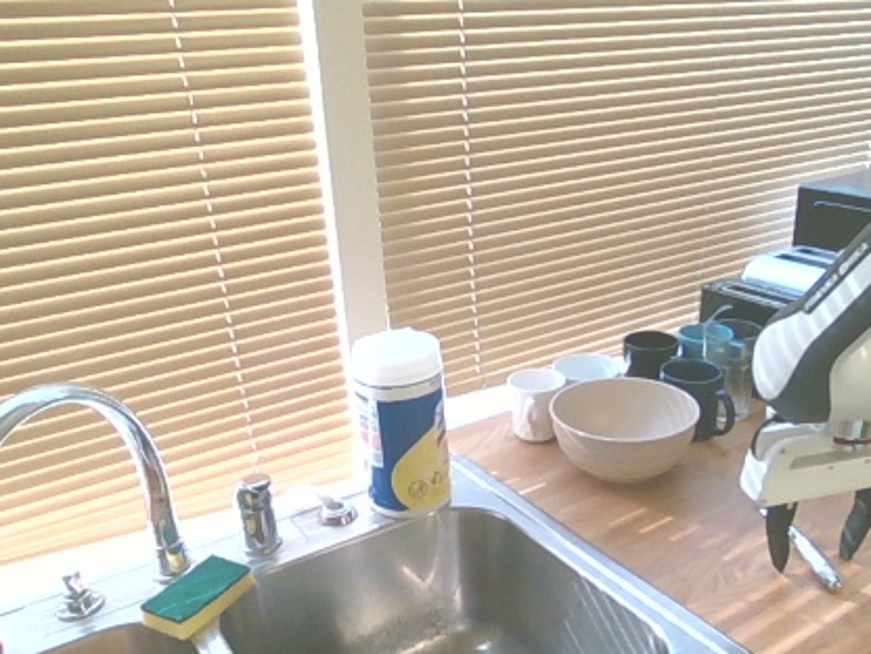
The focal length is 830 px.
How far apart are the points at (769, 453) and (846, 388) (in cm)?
15.0
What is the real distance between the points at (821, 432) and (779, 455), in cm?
4.8
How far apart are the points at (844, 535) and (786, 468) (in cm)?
16.3
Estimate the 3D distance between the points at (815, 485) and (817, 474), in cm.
1.2
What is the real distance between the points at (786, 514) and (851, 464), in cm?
8.0
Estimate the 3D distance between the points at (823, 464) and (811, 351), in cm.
22.5
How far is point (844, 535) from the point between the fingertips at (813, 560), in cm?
4.5
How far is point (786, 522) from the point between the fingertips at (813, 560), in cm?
8.7
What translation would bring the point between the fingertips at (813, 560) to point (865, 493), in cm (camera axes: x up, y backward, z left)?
7.6, 3.4, -3.9
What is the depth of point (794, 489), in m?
0.818
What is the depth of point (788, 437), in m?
0.792
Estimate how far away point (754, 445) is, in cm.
80.1
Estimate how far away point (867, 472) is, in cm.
83.5
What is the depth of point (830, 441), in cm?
80.4
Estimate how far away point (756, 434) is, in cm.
79.6
